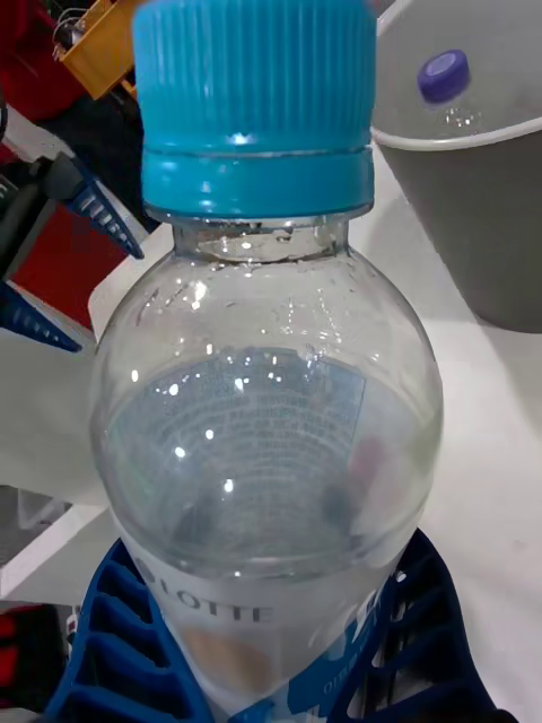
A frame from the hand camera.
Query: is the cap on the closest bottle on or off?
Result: the cap is on, so the bottle is shut.
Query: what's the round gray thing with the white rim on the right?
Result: it's a gray bin.
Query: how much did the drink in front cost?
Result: can't tell from the photo
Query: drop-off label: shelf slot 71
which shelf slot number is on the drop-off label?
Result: slot 71
Query: Does the gray bin at (487, 214) fall at a range of less than 60 centimeters from the camera?
Result: yes
